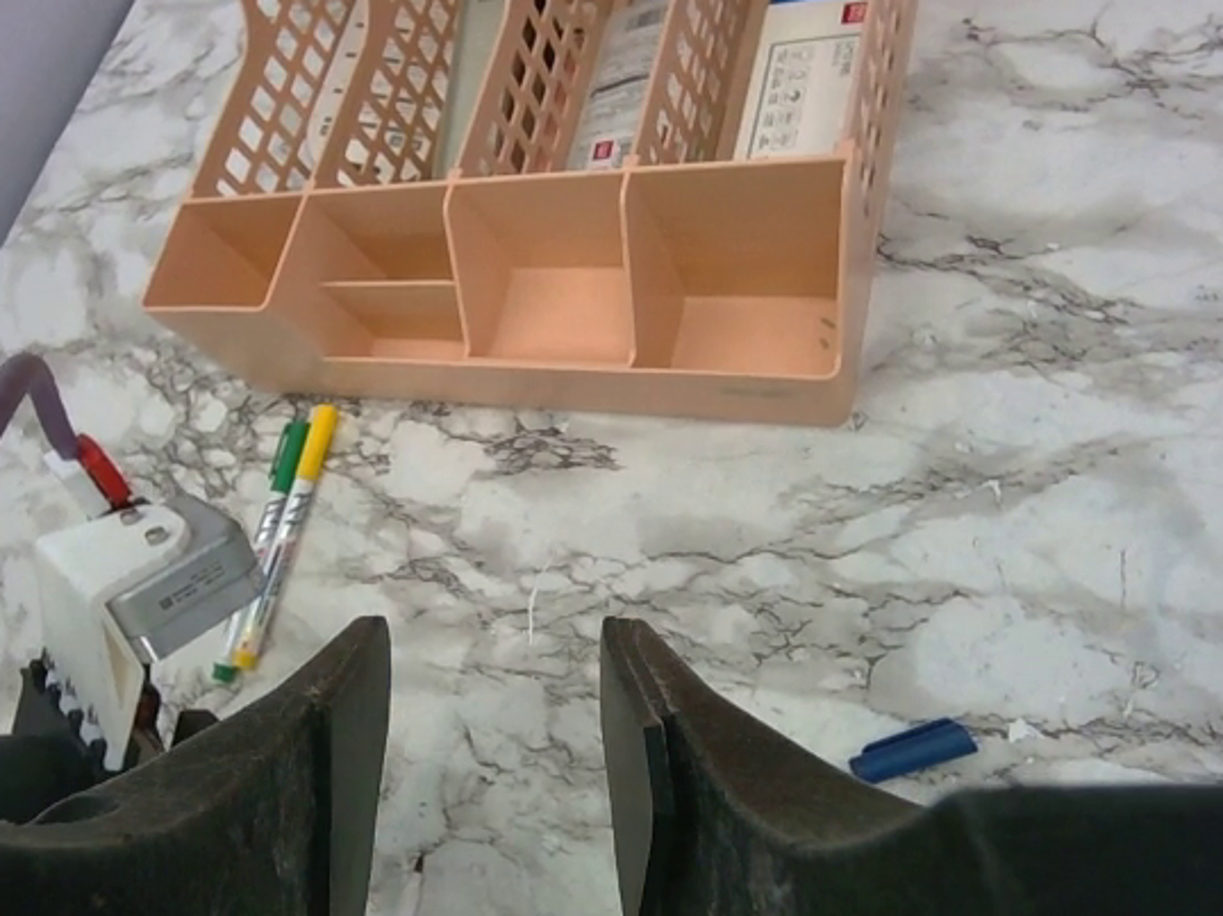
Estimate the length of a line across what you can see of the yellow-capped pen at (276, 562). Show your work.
True size ~ 14.1 cm
Edge pixels: (242, 670), (328, 406)
Size in pixels = sqrt((328 - 242)**2 + (670 - 406)**2) = 278 px
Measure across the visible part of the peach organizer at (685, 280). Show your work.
True size ~ 33.3 cm
Edge pixels: (204, 160), (883, 201)
Size in pixels = sqrt((883 - 204)**2 + (201 - 160)**2) = 680 px
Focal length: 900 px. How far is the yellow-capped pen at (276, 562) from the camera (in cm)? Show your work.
Distance from the camera = focal length * true size / size in pixels = 900 * 14.1 / 278 = 45.6 cm
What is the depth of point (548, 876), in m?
0.352
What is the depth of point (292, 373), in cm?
46.6
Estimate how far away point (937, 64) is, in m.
0.409
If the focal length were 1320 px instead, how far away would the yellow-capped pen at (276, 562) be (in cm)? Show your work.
Distance from the camera = focal length * true size / size in pixels = 1320 * 14.1 / 278 = 66.9 cm
